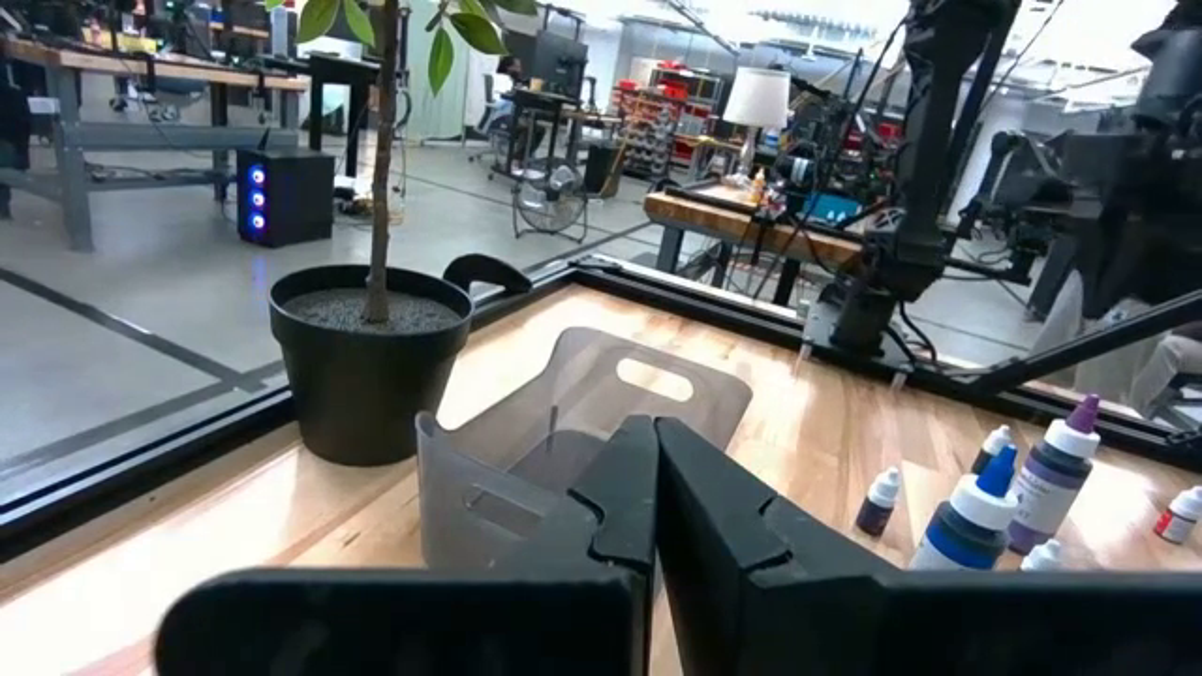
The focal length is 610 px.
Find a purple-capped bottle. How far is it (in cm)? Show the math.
Pixel: (1058, 466)
Edges: (1012, 549), (1095, 396)
Size in the image = √((1095 − 1012)² + (549 − 396)²) = 174 px
Physical size ≈ 12.3 cm
Depth = focal length × physical size ÷ size in the image = 610 × 12.3 ÷ 174 = 43.1 cm
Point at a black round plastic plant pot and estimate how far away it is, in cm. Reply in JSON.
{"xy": [365, 376], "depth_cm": 34.2}
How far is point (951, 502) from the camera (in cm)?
31.5
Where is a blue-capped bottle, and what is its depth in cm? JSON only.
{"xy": [962, 545], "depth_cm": 30.6}
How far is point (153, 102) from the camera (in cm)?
277.9
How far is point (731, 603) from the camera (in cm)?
6.3
